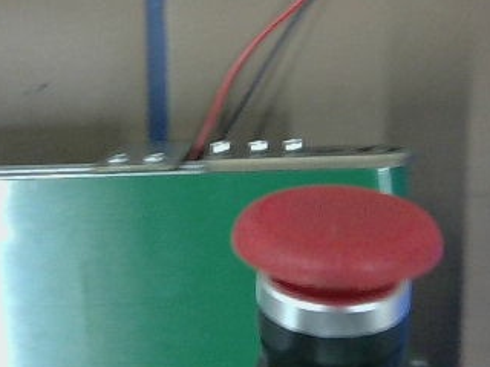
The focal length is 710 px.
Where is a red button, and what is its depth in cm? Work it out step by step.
Location: (340, 243)
Edge pixels: (233, 243), (441, 243)
Apparent size = 441 - 233 = 208 px
Real size ≈ 4.2 cm
Depth = focal length × real size / apparent size = 710 × 4.2 / 208 = 14.3 cm
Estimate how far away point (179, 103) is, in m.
0.345
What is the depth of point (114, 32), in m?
0.340
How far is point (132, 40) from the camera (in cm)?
34.1
